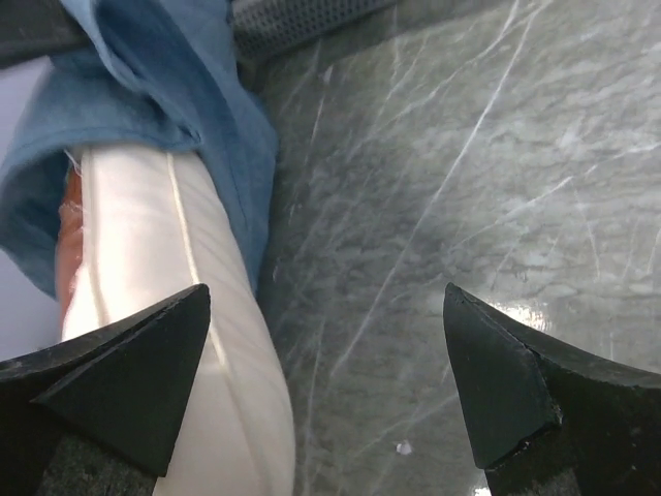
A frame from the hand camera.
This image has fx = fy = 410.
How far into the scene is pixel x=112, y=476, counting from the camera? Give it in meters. It's 0.088 m away.
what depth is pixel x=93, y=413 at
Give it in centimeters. Depth: 8.0 cm.
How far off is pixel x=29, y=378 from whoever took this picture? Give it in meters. It's about 0.066 m away.
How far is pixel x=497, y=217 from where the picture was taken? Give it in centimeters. I'd say 28.5 cm.
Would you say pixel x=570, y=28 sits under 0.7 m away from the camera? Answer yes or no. yes
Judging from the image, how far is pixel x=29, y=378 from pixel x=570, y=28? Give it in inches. roughly 14.6 in
